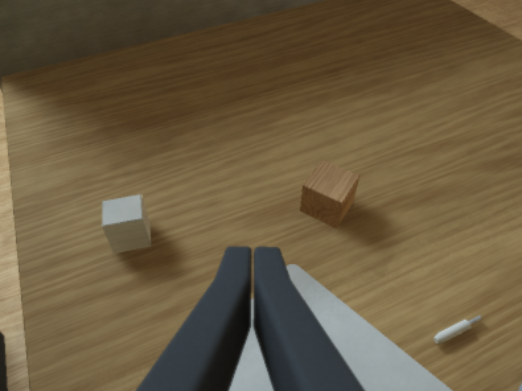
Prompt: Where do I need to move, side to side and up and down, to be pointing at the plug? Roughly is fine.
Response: 204 mm right, 203 mm down

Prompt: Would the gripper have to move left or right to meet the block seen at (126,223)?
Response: Left

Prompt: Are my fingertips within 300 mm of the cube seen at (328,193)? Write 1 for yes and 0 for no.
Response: 0

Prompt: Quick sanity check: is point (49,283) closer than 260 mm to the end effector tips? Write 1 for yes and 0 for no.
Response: 0

